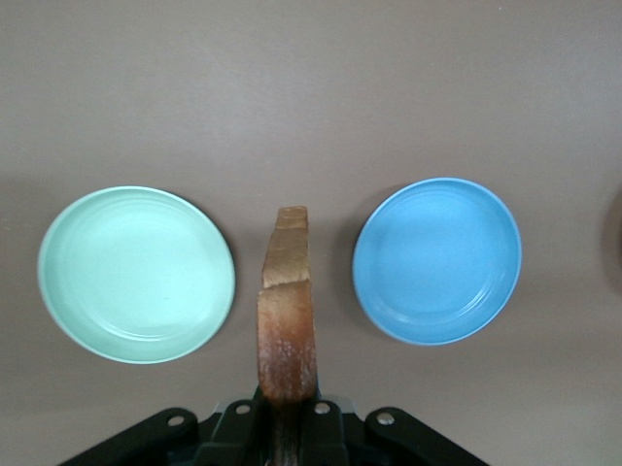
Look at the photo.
<question>Tell me which of the brown bread slice at (286,310) and the blue plate at (436,260) sits nearer to the lens.</question>
<answer>Pretty sure it's the brown bread slice.</answer>
<question>Looking at the picture, what's the actual width of the blue plate at (436,260)? Give it in cm. A rough figure will do.</question>
<answer>About 20 centimeters across.</answer>
